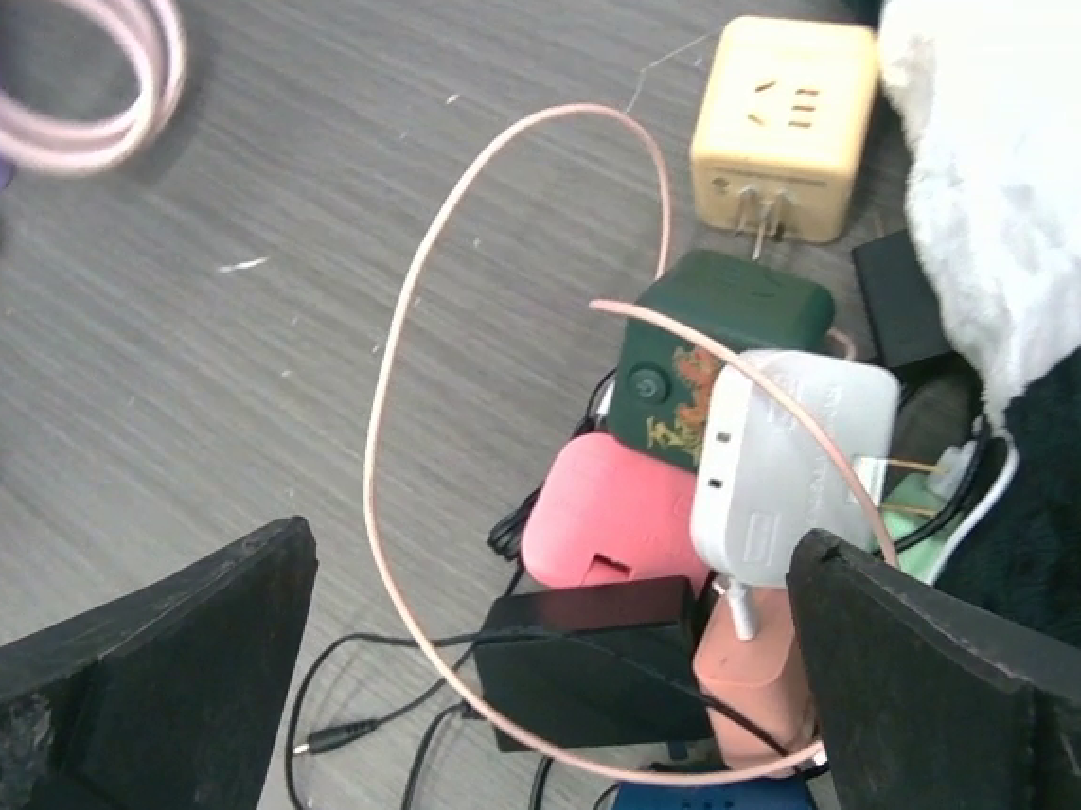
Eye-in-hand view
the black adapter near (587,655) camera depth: 25.2cm
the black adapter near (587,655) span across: 6.8cm
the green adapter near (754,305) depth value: 25.6cm
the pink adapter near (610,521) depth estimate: 28.3cm
